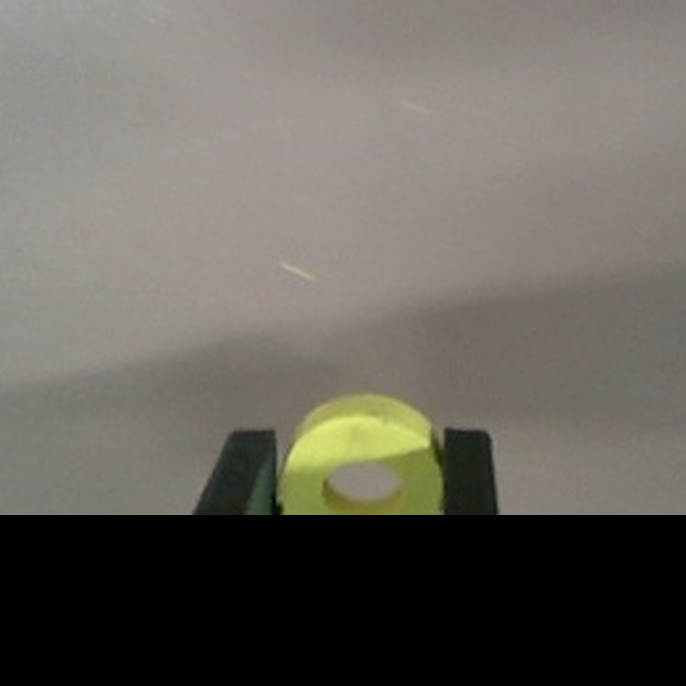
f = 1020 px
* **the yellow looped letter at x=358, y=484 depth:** 163 millimetres
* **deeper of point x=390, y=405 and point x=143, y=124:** Point x=143, y=124
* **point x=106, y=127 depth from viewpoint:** 195 millimetres
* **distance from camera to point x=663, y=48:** 184 millimetres
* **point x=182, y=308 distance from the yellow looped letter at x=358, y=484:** 62 millimetres
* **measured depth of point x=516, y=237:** 199 millimetres
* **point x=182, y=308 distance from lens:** 208 millimetres
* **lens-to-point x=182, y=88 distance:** 192 millimetres
